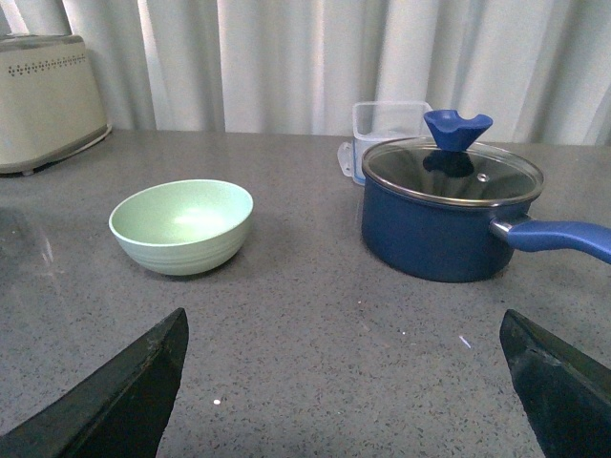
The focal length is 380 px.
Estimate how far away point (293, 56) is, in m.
0.720
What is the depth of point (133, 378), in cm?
7.3
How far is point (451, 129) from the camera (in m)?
0.346
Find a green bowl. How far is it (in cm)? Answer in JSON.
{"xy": [179, 228], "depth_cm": 42.7}
